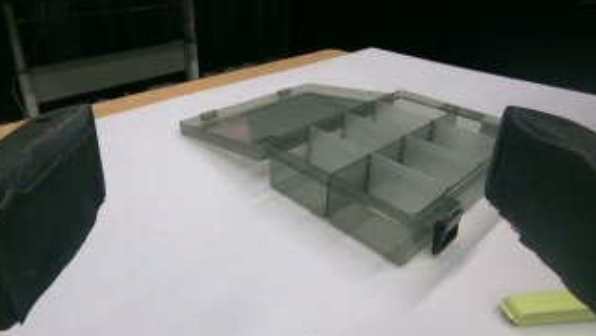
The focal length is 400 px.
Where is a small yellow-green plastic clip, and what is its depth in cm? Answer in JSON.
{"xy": [537, 307], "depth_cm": 21.6}
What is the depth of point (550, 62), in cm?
79.8
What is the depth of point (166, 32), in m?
2.188
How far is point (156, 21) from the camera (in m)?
2.132
